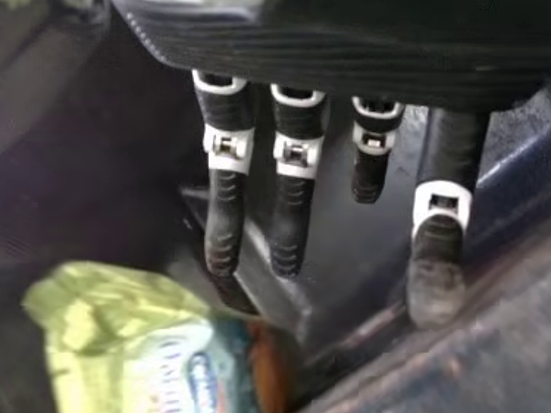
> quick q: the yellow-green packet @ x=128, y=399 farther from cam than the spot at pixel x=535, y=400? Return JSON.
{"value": true}
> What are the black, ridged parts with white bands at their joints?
Robot hand fingers
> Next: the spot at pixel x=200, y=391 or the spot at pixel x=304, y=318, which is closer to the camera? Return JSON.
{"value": "spot at pixel x=200, y=391"}
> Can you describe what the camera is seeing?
Black robot fingers with white joint pieces hang down from a dark palm at the top of the view. A crinkled, brightly coloured packet is at the lower left, and the surfaces behind are mostly dark and a bit blurry.
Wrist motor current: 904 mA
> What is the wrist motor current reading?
The wrist motor current is 904 mA.
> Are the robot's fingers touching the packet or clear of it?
Clear of it
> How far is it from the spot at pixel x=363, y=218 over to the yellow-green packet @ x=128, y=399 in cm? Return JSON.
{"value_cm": 26.3}
